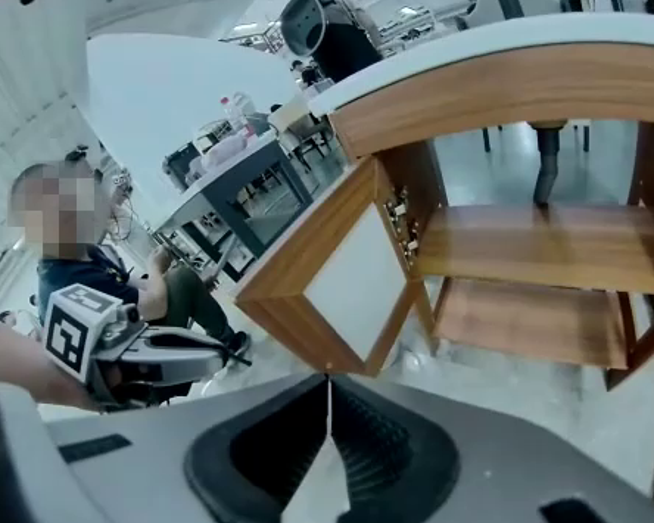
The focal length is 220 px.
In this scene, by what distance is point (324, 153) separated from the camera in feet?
8.12

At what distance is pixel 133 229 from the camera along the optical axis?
1.65m

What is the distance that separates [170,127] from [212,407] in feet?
12.53

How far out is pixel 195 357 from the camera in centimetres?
19.3

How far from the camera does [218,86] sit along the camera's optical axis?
298.1 centimetres

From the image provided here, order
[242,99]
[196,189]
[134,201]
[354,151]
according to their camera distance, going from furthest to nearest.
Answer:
[242,99]
[134,201]
[196,189]
[354,151]

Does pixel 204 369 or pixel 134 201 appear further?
pixel 134 201

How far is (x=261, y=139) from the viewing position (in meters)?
0.82

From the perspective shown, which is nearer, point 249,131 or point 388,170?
point 388,170

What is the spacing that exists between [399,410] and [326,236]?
0.21 m

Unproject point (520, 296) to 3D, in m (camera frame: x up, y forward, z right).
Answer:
(-0.101, 0.529, 0.575)

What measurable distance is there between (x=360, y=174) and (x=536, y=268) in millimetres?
350

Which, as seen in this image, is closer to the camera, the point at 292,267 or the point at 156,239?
the point at 292,267

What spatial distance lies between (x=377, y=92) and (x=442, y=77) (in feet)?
0.25

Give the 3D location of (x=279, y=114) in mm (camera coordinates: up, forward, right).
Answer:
(1364, 1843, -448)

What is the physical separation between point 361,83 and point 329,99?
2.10 inches

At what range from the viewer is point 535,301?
494mm

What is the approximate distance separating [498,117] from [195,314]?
3.659 ft

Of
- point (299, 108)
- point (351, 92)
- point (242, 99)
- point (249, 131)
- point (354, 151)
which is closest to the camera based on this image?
point (351, 92)

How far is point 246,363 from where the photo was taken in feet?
3.47

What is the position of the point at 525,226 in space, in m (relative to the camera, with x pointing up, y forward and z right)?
(0.079, 0.374, 0.418)

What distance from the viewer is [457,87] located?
17.6 cm

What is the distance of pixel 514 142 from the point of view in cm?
86.8
